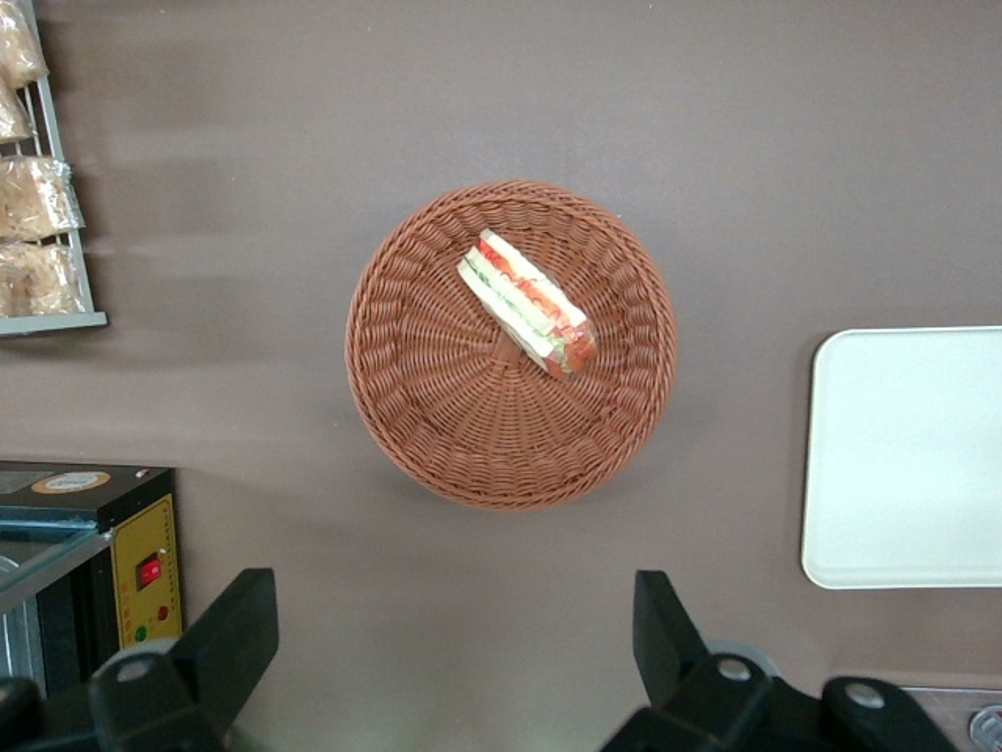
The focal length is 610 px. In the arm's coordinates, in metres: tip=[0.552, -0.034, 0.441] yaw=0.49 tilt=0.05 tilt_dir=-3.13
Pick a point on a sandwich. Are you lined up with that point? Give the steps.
Sandwich: at (526, 303)
Spot straight below the gripper: (509, 375)
Gap right in the image ≈ 0.018 m
Gap up in the image ≈ 0.070 m
Image right, in the arm's axes = (cos(yaw), sin(yaw)) = (cos(0.49), sin(0.49)) = (0.882, 0.471)
Image up, in the arm's axes = (-sin(yaw), cos(yaw)) = (-0.471, 0.882)
Move = gap right × image right + gap up × image up = 0.018 × (0.882, 0.471) + 0.070 × (-0.471, 0.882) = (-0.017, 0.070) m
Goal = tip + move = (0.552, -0.034) + (-0.017, 0.070) = (0.535, 0.036) m
Distance to move = √((-0.017)² + 0.070²) = 0.072 m
Lined up (within 0.02 m)? 0.072 ≥ 0.02, so no
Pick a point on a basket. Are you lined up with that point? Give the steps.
Basket: at (423, 406)
Spot straight below the gripper: (509, 375)
Gap right in the image ≈ -0.083 m
Gap up in the image ≈ -0.030 m
Image right, in the arm's axes = (cos(yaw), sin(yaw)) = (cos(0.49), sin(0.49)) = (0.882, 0.471)
Image up, in the arm's axes = (-sin(yaw), cos(yaw)) = (-0.471, 0.882)
Move = gap right × image right + gap up × image up = -0.083 × (0.882, 0.471) + (-0.030) × (-0.471, 0.882) = (-0.059, -0.066) m
Goal = tip + move = (0.552, -0.034) + (-0.059, -0.066) = (0.493, -0.100) m
Distance to move = √((-0.059)² + (-0.066)²) = 0.089 m
Lined up (within 0.02 m)? 0.089 ≥ 0.02, so no
